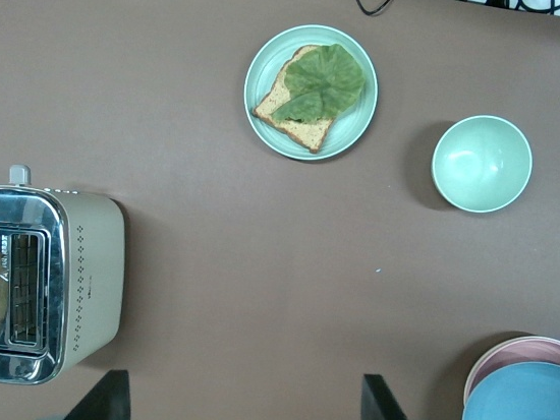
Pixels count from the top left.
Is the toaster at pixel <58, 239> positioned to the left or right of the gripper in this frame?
left

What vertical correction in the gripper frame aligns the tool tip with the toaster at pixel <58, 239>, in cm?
up by 4.3 centimeters

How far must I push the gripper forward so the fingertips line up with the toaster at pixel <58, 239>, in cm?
31.8 centimeters

